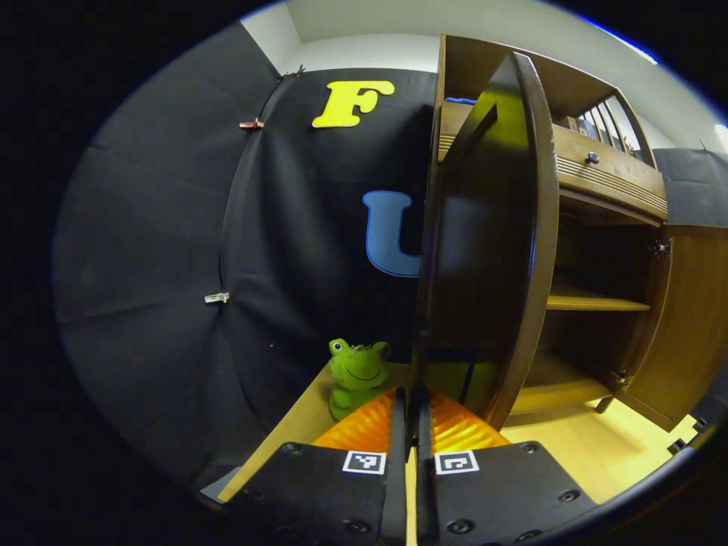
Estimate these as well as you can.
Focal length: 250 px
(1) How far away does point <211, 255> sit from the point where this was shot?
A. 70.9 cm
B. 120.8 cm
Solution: A.
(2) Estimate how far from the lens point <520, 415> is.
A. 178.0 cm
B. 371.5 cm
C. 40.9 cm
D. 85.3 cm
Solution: C.
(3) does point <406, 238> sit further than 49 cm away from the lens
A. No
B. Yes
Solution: B.
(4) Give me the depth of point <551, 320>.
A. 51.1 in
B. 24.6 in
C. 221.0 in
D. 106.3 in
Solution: B.
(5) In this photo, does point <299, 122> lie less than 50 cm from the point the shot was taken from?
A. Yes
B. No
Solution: B.
